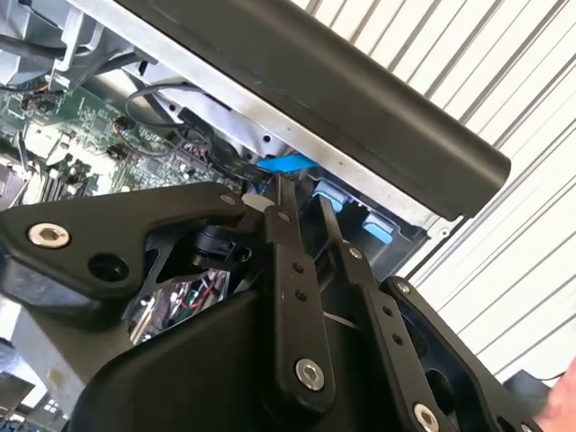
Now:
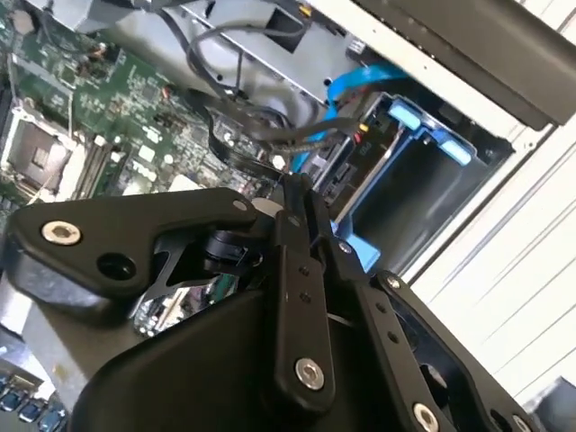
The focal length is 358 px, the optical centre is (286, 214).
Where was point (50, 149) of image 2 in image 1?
[7, 179]
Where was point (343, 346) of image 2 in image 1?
on the gripper
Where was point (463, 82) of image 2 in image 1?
[378, 177]
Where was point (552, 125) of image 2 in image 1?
[463, 217]
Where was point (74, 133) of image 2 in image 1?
[28, 164]
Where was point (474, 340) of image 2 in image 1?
hidden
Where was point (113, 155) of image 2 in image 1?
[69, 188]
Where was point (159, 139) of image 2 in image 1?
[115, 169]
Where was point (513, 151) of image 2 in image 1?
[428, 237]
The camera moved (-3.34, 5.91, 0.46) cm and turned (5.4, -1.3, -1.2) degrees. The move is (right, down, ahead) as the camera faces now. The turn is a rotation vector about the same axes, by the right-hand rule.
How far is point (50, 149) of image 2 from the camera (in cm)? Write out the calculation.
Same point in image 1: (7, 179)
Lens distortion: small
Without the rotation = (7, 179) rotated by (-5.4, 1.3, 1.2) degrees = (22, 208)
Disparity in y = 208 - 149 = 59 px
Pixels from centre = 208 - 214 = -6 px
Depth = (focal length * move down - pixels from centre * move ahead) / disparity = (358 * 5.91 - (-6) * 0.46) / 59 = (2115.78 - (-2.76)) / 59 = 2118.54 / 59 = 35.9 cm
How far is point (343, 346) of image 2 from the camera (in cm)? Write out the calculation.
Same point in image 1: it moves with the camera, so can't triangulate
Depth by eye: about 8.4 cm
